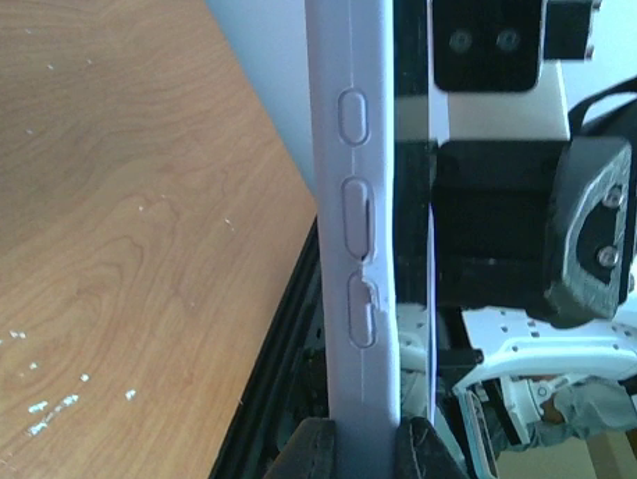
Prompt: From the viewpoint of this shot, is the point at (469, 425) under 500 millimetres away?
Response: nope

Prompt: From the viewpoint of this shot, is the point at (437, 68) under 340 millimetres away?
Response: yep

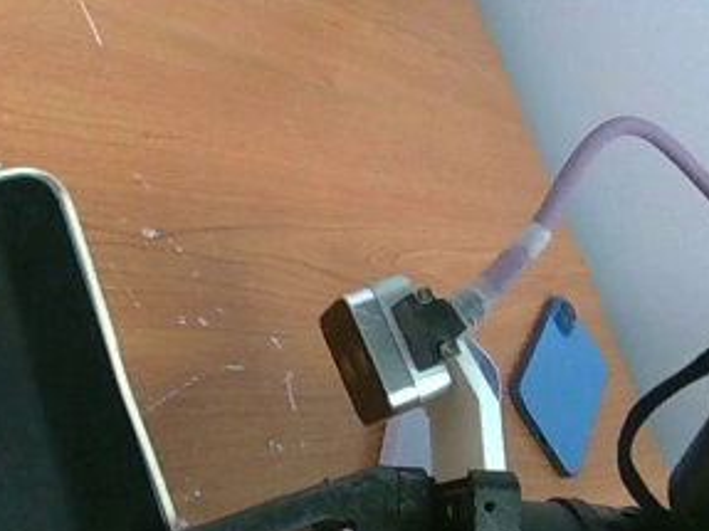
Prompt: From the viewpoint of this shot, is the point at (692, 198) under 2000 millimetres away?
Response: yep

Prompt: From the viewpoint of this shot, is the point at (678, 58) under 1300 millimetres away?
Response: yep

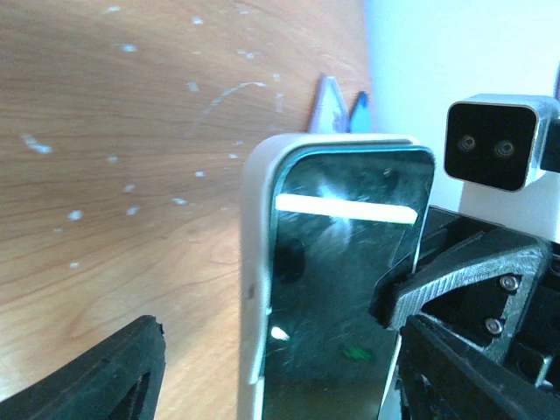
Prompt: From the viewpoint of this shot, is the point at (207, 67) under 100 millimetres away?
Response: nope

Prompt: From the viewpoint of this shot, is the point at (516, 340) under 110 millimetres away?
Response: nope

